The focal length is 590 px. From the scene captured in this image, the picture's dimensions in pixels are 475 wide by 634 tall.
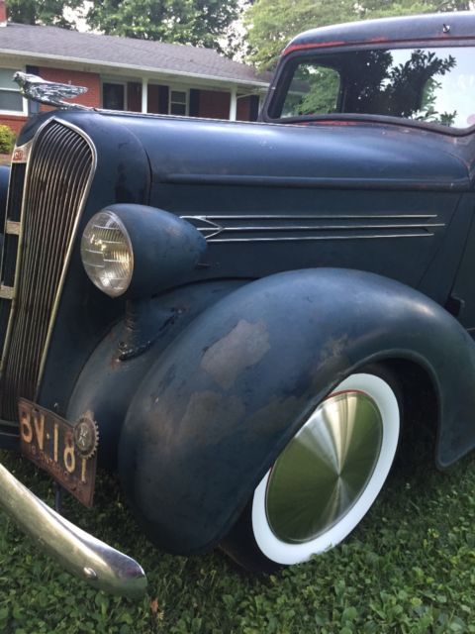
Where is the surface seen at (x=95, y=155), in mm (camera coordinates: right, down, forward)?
(-437, -498, 1804)

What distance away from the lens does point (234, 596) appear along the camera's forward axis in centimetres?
188

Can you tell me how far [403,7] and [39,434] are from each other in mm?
17139

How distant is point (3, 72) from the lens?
49.1ft

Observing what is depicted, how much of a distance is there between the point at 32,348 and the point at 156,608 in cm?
94

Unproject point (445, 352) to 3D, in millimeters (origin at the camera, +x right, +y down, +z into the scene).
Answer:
(705, 119, 1984)

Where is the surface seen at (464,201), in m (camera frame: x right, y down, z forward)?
(1.03, -0.53, 2.67)

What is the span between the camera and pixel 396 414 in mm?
2061

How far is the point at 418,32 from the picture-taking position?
2.90 metres

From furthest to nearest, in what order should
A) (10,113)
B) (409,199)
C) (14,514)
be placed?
1. (10,113)
2. (409,199)
3. (14,514)

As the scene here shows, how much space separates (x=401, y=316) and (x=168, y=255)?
2.52ft

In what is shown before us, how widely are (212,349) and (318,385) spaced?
31cm

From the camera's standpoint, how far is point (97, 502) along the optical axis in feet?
7.56

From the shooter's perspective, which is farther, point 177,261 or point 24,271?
point 24,271

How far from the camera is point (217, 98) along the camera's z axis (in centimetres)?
1766

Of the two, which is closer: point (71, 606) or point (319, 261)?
point (71, 606)

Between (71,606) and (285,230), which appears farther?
(285,230)

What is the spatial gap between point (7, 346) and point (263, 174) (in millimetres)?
1119

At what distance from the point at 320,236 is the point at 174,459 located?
117 cm

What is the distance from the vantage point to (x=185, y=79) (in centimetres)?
1672

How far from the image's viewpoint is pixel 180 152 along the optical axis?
6.55 feet

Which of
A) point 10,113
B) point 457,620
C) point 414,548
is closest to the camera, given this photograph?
point 457,620

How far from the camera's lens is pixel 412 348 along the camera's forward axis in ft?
6.15
